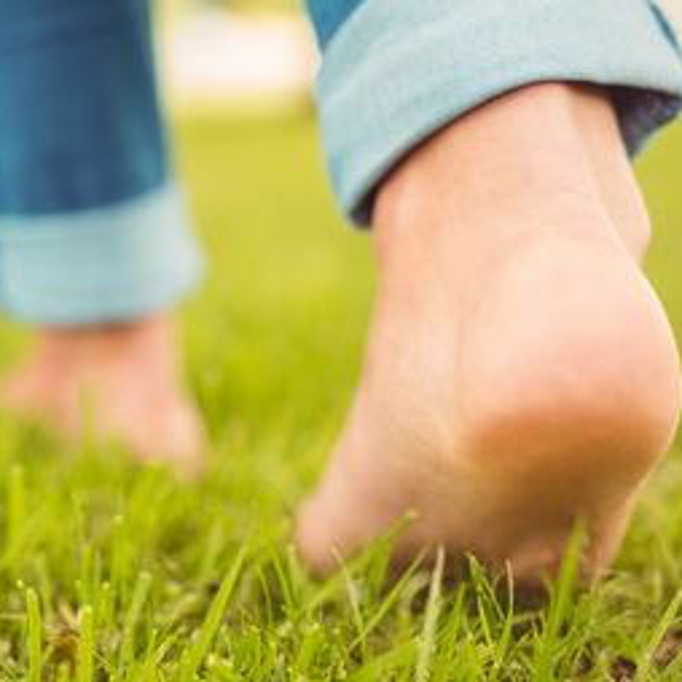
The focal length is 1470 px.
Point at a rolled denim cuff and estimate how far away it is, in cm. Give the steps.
Position in the image: (490, 46)
Endpoints: (318, 95), (653, 4)
Size in pixels = sqrt((653 - 318)^2 + (95 - 4)^2) = 347 px
Actual size ≈ 10.5 cm
Depth = focal length * actual size / size in pixels = 1470 * 10.5 / 347 = 44.5 cm
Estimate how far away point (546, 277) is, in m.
0.429
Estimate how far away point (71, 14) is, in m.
0.611
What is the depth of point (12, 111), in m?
0.621
